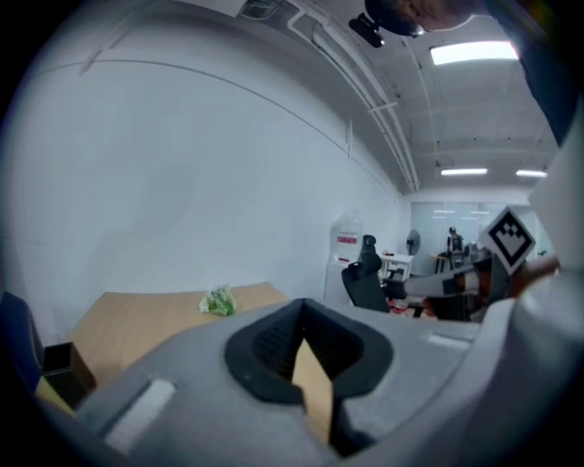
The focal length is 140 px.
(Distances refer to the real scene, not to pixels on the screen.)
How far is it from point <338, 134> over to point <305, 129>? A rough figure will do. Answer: ~60 cm
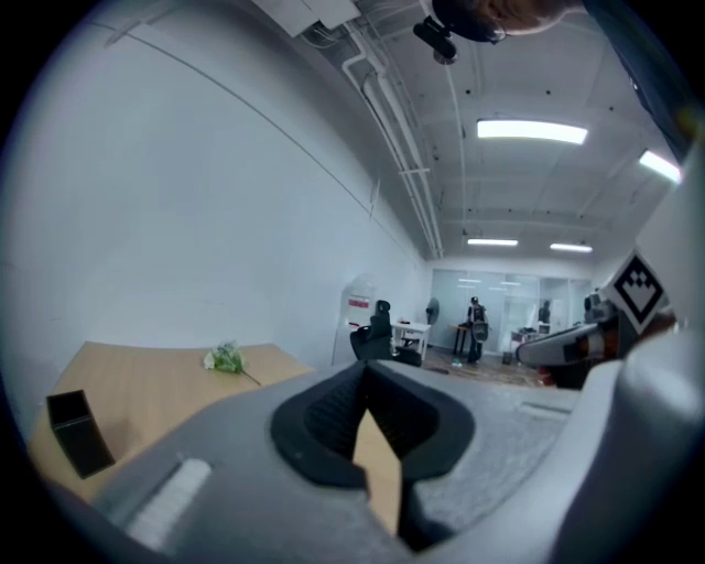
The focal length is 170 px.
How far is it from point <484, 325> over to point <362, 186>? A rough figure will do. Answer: ~376 cm
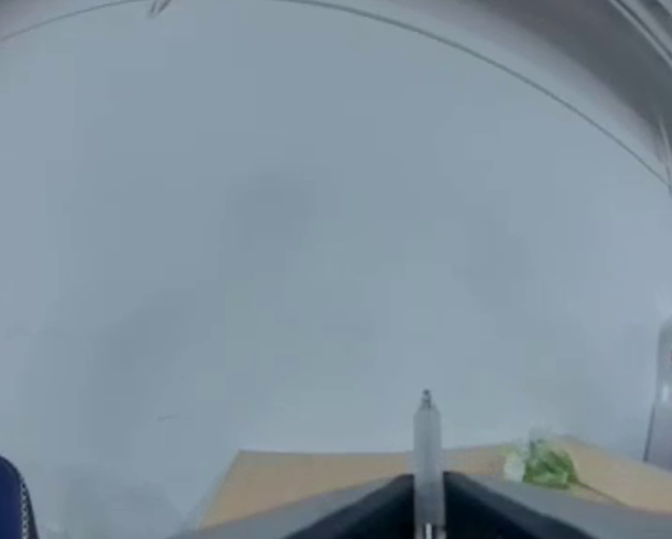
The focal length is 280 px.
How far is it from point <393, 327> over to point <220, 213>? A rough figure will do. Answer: ~50 cm
